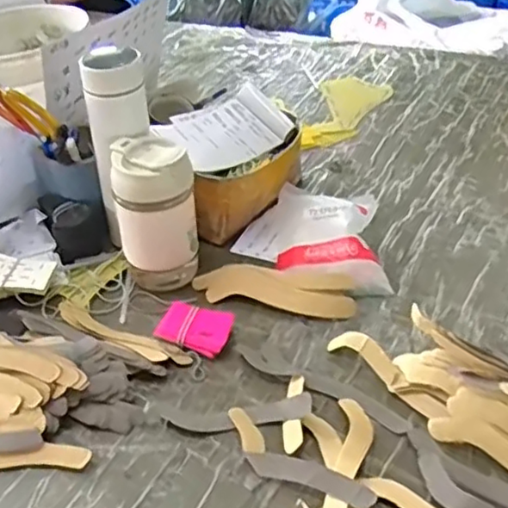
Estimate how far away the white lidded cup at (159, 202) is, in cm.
67.8
